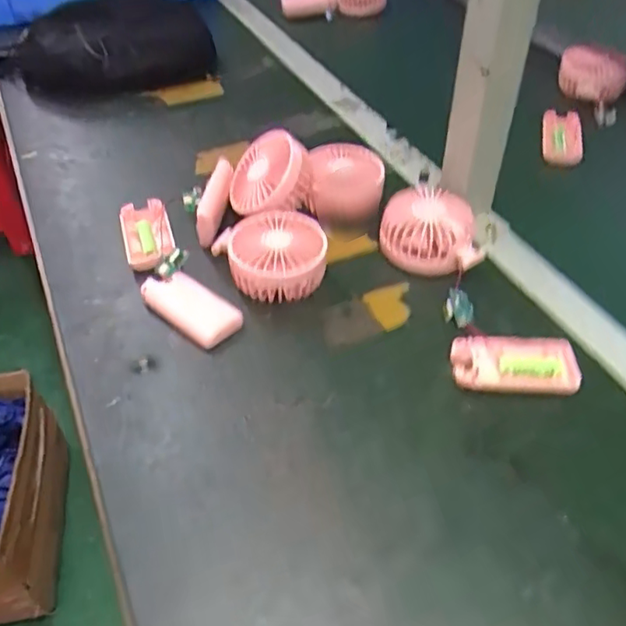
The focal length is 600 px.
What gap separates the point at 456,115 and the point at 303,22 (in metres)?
0.740

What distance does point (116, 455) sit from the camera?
435mm

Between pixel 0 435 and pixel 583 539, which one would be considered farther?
pixel 0 435

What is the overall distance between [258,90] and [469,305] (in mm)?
483

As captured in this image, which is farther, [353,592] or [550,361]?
[550,361]

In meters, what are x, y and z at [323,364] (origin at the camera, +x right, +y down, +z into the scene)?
(0.008, 0.041, 0.481)

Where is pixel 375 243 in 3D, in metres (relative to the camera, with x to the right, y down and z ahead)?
(0.063, -0.070, 0.610)

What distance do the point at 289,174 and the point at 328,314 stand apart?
0.475 feet

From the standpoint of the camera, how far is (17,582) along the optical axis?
2.928ft

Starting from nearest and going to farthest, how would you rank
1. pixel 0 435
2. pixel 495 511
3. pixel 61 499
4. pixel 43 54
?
pixel 495 511, pixel 43 54, pixel 0 435, pixel 61 499

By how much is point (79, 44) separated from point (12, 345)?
3.161 ft

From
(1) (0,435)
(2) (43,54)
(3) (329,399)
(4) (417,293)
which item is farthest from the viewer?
(1) (0,435)

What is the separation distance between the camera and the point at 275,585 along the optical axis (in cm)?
36.5

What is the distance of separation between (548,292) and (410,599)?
1.007 ft

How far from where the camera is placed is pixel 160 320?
0.525 m

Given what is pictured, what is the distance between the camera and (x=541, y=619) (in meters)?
0.354

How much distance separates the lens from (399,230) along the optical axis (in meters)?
0.567

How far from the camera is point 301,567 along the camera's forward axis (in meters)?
0.373

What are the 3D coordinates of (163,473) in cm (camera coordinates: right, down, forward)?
(-10.6, 11.4, 42.8)

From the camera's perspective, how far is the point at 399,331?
514 millimetres

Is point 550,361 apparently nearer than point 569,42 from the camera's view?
Yes

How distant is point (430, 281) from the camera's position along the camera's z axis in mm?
566

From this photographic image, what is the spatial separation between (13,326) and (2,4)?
0.811 metres
